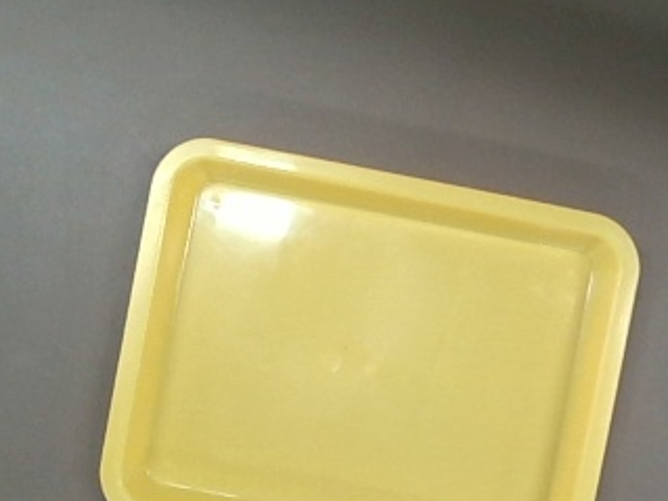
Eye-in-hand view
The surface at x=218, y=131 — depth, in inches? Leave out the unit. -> 23.3
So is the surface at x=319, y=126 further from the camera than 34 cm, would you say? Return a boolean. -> True
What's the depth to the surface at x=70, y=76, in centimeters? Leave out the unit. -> 60.1
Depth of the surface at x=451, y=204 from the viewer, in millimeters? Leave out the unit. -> 556
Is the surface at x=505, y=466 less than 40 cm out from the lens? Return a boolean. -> False
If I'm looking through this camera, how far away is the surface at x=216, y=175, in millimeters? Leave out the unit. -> 580
